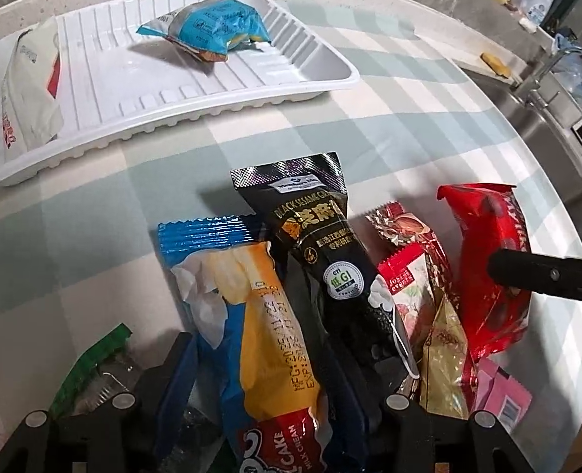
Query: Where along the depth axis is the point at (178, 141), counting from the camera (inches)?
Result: 6.5 inches
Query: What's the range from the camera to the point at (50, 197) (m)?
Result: 0.127 metres
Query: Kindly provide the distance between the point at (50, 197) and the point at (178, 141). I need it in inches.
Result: 3.1 inches
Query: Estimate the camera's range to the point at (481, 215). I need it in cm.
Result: 15.5 centimetres
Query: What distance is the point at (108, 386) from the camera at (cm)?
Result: 8.6 centimetres
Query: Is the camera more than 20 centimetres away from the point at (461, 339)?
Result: no
